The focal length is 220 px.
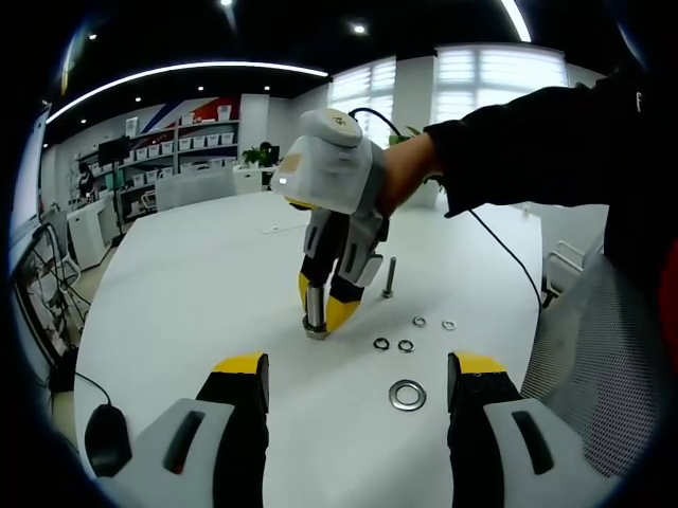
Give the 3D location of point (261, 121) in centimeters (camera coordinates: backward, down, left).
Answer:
(-449.9, -346.2, 225.8)

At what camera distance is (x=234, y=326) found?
24.3cm

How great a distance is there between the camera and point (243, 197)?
969 mm

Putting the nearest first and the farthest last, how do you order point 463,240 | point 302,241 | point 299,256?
point 299,256, point 302,241, point 463,240

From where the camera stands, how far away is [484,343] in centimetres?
24.2

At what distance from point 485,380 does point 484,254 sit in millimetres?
543

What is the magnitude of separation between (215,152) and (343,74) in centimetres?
332.8

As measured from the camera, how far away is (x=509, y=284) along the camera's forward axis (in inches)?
15.17

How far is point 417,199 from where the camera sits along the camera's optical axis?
929mm

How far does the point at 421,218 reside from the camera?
785mm

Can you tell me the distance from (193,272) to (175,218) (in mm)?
513

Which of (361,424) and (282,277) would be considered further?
(282,277)

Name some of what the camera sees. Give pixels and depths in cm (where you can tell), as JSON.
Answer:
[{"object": "black computer mouse", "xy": [105, 439]}, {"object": "white counter", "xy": [213, 265], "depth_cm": 37.3}, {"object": "small upright bolt", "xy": [390, 278], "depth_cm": 31.9}]

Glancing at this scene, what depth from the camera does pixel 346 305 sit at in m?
0.21

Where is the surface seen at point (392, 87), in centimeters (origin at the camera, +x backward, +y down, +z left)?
(-271.3, -270.3, -64.1)

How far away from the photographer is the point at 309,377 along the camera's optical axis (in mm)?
196

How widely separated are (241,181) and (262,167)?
2.153ft

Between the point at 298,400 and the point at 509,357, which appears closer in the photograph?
the point at 298,400
